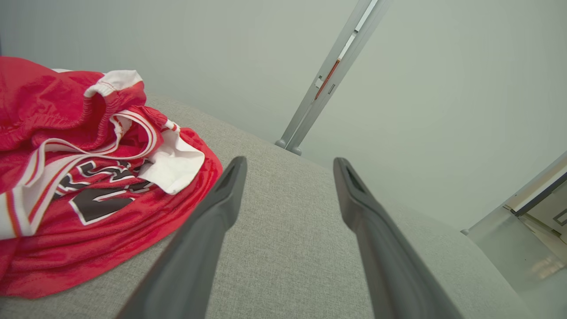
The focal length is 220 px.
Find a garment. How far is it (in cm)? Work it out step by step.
Position in the image: (111, 173)
Opposite edges: (110, 71), (110, 268)
Apparent size = 268 − 71 = 197 px
Actual size ≈ 17.4 cm
Distance from the camera = focal length × actual size / apparent size = 220 × 17.4 / 197 = 19.4 cm
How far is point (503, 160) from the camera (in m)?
0.812
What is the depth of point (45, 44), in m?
0.632
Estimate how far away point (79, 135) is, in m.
0.193
